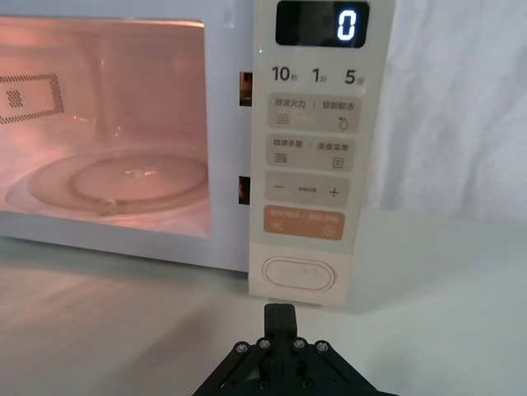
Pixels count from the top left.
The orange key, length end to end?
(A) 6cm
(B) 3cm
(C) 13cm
A
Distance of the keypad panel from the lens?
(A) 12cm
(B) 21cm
B
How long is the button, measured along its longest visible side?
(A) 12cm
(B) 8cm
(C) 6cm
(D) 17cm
C
